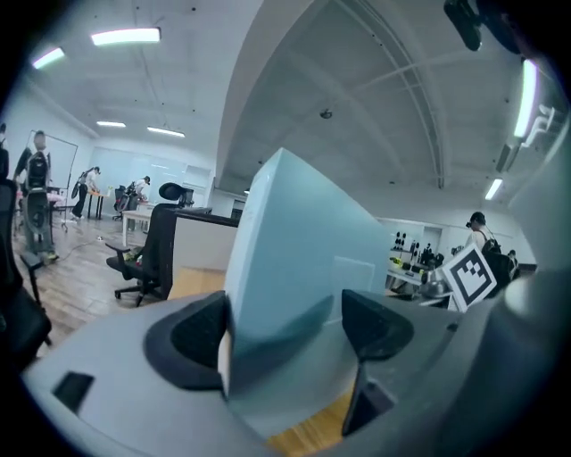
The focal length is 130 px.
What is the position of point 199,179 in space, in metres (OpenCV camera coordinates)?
(-3.049, -1.649, 4.124)

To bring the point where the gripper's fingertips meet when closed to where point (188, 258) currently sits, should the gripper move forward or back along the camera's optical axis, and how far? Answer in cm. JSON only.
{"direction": "forward", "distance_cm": 43.6}

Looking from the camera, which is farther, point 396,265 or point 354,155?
point 354,155

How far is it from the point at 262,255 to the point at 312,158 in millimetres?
4633

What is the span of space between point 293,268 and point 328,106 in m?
3.255

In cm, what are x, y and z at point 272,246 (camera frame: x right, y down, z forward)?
(-0.7, 1.1, 7.3)

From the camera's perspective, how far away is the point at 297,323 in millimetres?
80

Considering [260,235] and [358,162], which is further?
[358,162]

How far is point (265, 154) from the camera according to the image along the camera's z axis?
4242mm

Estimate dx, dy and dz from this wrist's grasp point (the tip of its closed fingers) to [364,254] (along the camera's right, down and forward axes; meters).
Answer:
(0.063, -0.028, 0.001)

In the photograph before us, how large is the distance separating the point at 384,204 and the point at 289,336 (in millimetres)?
6050

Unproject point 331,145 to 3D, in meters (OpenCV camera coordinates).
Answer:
(1.252, -2.229, 3.284)

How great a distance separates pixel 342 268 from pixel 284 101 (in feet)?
10.850

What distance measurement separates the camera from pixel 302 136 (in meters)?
3.151

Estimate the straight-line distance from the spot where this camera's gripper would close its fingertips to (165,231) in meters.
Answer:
0.745

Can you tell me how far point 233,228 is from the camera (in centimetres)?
62.9

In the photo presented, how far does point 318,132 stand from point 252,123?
1677 millimetres

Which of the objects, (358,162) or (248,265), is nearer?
(248,265)

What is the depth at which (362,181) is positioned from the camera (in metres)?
4.612

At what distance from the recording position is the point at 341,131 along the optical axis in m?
2.683

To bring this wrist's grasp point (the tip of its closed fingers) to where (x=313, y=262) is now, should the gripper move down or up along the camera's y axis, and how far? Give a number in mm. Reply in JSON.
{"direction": "up", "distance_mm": 30}

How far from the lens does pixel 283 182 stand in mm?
78

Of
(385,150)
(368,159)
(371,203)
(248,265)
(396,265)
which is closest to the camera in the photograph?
(248,265)

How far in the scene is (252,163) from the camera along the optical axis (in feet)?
15.896

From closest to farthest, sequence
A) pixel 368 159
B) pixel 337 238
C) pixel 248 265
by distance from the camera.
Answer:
1. pixel 248 265
2. pixel 337 238
3. pixel 368 159

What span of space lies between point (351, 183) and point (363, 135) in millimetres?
2539

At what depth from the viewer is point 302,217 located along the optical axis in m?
0.082
